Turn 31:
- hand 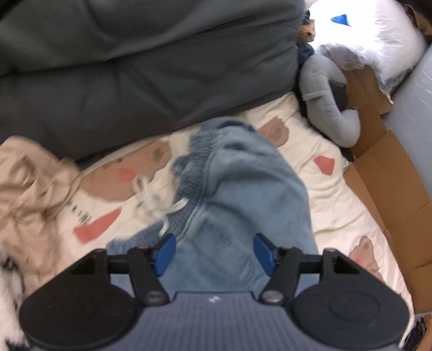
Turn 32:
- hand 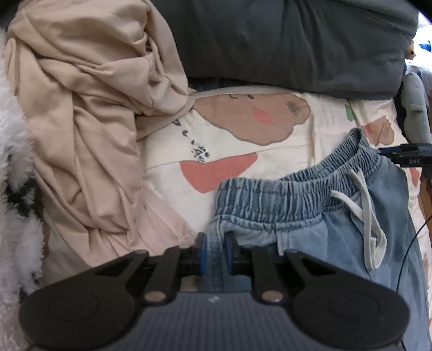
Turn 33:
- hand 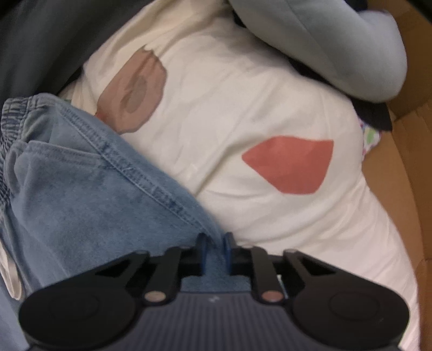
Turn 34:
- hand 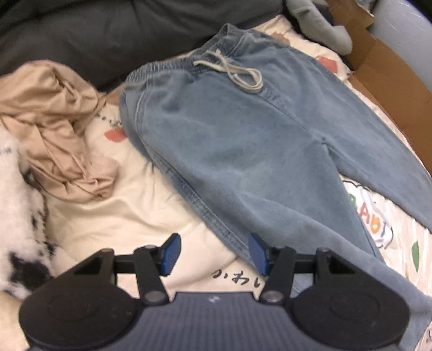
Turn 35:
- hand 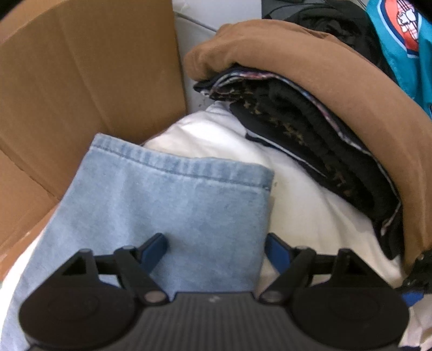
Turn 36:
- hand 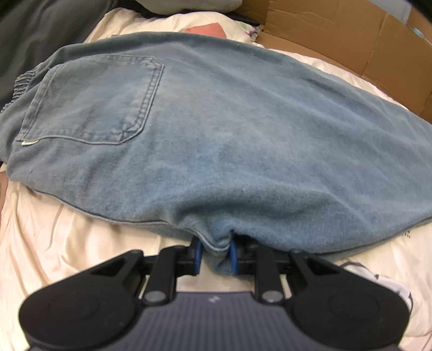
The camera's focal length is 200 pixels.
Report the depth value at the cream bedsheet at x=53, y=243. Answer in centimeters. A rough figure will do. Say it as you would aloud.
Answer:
Twelve centimetres
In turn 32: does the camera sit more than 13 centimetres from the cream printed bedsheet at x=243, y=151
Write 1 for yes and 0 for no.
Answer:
1
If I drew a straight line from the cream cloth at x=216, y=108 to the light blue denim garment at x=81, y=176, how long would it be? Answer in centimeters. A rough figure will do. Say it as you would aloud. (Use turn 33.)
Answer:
Twelve centimetres
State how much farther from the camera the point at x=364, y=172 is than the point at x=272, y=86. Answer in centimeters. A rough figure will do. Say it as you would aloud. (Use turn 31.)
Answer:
Sixteen centimetres
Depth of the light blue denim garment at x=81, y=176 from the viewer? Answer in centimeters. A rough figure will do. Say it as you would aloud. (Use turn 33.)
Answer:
Thirteen centimetres
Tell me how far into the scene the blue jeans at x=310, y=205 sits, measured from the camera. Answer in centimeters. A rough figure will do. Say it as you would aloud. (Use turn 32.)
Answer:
Eighteen centimetres
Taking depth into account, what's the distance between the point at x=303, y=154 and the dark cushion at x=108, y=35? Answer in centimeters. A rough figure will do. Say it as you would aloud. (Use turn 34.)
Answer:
Forty centimetres
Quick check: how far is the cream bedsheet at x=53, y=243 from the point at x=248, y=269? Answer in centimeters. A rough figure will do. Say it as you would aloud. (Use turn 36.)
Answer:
Fifteen centimetres
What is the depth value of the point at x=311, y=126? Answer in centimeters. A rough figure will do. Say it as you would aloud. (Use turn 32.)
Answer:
Twenty-nine centimetres
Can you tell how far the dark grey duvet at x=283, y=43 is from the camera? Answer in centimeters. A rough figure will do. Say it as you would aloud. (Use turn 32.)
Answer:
Twenty-two centimetres
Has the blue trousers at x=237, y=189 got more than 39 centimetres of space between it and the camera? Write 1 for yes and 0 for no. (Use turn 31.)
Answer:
0
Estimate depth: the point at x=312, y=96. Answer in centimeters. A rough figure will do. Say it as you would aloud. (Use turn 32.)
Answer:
Thirty-three centimetres
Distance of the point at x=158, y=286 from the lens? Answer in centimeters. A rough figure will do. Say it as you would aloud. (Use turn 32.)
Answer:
Six centimetres
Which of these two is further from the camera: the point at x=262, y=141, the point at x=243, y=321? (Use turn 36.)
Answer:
The point at x=262, y=141
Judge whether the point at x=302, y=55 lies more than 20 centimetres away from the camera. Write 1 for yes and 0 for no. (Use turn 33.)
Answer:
0
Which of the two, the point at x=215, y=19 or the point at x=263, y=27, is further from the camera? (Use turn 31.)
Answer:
The point at x=263, y=27
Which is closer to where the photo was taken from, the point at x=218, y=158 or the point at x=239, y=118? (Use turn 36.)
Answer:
The point at x=218, y=158
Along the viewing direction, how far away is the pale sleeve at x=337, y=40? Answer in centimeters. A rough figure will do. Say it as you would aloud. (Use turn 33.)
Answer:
Nine centimetres
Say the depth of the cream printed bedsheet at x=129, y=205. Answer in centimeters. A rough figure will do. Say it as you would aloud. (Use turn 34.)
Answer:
Twenty-four centimetres
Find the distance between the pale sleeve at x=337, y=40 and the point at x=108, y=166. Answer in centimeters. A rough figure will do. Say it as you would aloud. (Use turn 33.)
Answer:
Nineteen centimetres
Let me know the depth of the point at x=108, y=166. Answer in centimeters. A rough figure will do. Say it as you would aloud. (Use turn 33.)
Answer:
Thirteen centimetres
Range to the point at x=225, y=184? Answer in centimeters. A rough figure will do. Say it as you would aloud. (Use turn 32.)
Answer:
Seventeen centimetres
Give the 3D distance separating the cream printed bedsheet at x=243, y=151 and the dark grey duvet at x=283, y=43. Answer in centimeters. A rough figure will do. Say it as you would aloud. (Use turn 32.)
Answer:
Eighteen centimetres
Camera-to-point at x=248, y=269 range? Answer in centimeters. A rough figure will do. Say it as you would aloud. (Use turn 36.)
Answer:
Nine centimetres
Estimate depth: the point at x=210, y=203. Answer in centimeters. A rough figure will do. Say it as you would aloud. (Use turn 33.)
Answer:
Fifteen centimetres
